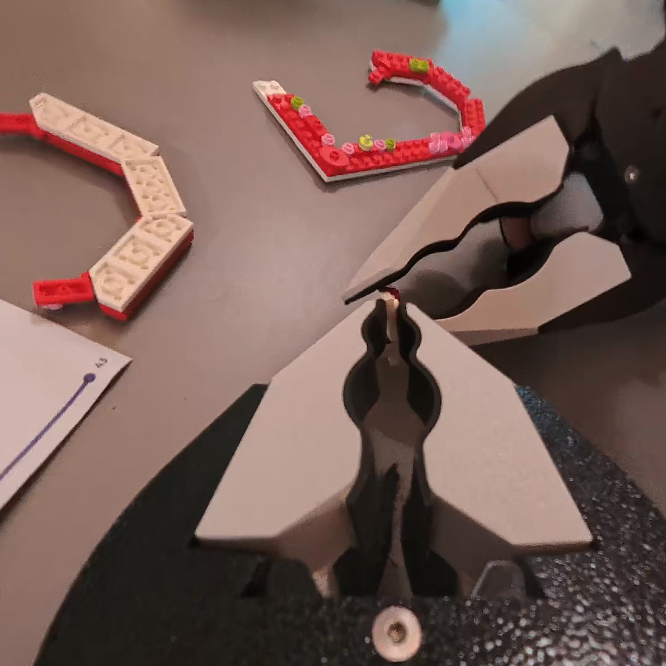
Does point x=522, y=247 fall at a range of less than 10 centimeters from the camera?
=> No.
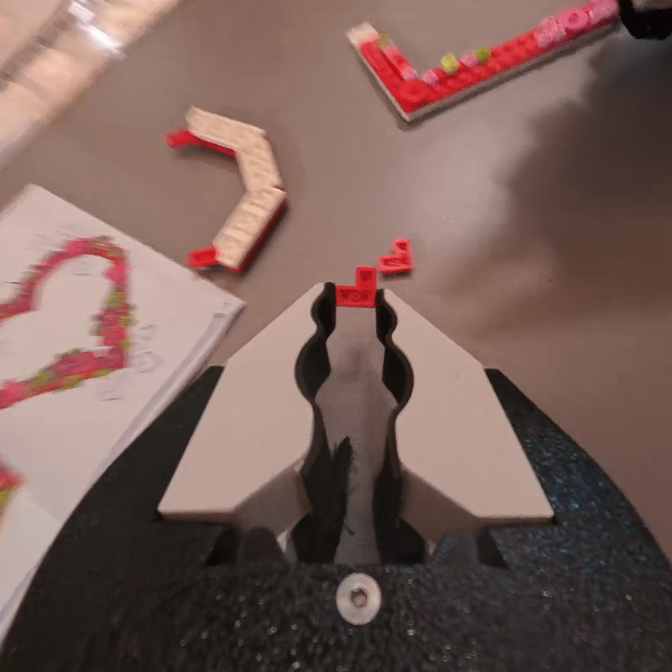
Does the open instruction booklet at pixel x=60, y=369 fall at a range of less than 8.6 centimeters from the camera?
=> No.
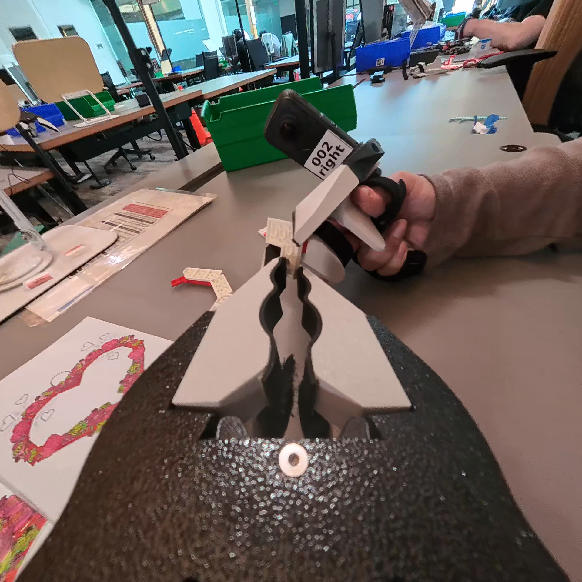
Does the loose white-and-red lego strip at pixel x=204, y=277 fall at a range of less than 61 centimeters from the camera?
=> Yes.
